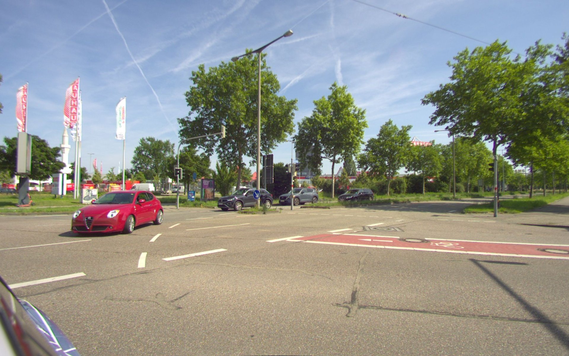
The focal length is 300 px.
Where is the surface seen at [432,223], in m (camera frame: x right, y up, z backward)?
(6.88, -2.05, -13.33)

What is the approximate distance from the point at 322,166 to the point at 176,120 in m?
21.9

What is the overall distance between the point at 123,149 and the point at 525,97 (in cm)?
3842

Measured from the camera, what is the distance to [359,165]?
4827 centimetres

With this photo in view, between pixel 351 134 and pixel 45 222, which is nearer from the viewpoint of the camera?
pixel 45 222

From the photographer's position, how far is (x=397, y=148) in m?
45.2

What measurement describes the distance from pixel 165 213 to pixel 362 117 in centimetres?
2798

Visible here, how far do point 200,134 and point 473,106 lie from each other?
21498 millimetres

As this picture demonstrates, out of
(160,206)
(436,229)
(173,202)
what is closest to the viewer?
(436,229)

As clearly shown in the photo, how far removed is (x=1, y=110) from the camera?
135 feet

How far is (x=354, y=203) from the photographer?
78.9 ft

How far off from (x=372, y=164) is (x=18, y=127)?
46702 mm

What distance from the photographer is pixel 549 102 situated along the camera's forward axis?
18.6 meters

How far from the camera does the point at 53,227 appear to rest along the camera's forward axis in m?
11.4

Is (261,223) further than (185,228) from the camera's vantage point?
Yes

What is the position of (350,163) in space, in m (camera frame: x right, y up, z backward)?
(9.68, 1.83, -40.56)

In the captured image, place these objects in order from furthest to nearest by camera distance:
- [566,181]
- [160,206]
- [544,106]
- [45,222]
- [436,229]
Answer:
[566,181] → [544,106] → [45,222] → [160,206] → [436,229]

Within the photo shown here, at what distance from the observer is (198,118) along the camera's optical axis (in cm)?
2826

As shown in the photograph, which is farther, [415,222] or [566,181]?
[566,181]

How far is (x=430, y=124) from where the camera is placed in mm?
26355

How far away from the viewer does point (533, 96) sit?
2159 centimetres

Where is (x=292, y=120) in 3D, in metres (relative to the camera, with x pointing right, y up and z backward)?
(1.06, 4.76, -25.64)

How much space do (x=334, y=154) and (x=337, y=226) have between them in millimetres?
26691
